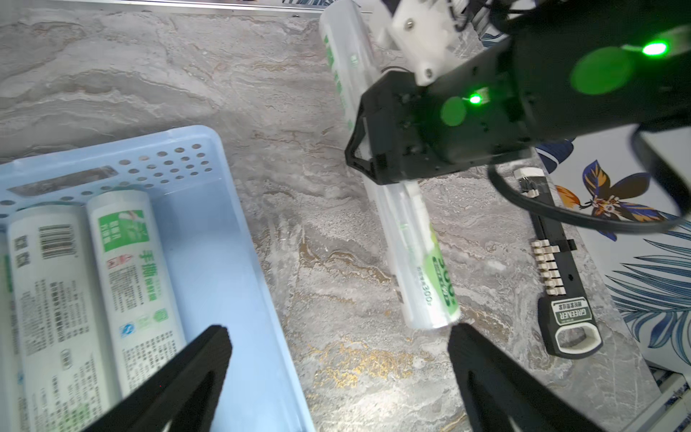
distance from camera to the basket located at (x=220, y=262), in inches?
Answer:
10.6 in
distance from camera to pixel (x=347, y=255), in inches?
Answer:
12.3 in
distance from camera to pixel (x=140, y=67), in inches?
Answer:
12.5 in
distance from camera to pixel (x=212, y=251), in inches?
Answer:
10.7 in
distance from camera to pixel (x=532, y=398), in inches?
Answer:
2.3 in
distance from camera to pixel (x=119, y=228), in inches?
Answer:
8.5 in
